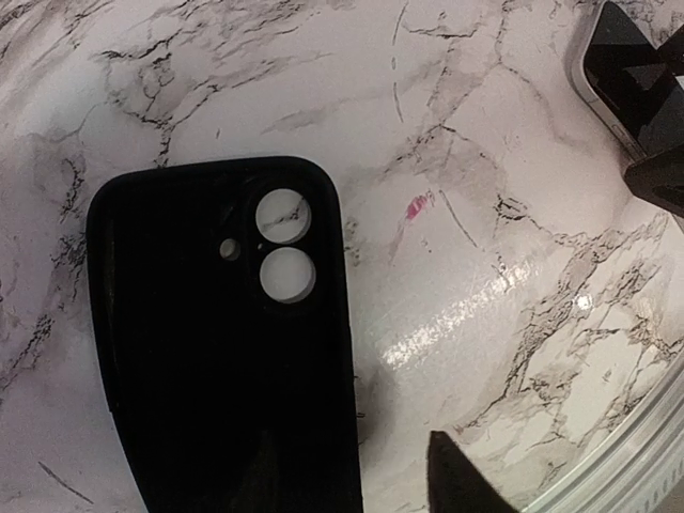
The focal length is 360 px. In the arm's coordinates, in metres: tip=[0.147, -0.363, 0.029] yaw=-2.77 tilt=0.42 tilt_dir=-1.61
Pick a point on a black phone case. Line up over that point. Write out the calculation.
Black phone case: pixel (229, 382)
Where the gripper would land: (343, 426)
Error right in the image ≈ -0.035 m
Error up in the image ≈ 0.018 m
Image right, in the arm's axes = (cos(yaw), sin(yaw)) = (cos(-2.77), sin(-2.77)) = (-0.932, -0.363)
Image up, in the arm's axes = (-sin(yaw), cos(yaw)) = (0.363, -0.932)
Move = error right × image right + error up × image up = -0.035 × (-0.932, -0.363) + 0.018 × (0.363, -0.932) = (0.039, -0.004) m
Goal = tip + move = (0.147, -0.363) + (0.039, -0.004) = (0.186, -0.367) m
Distance to move = √(0.039² + (-0.004)²) = 0.039 m
Lined up before moving (within 0.02 m)? 0.039 ≥ 0.02, so no
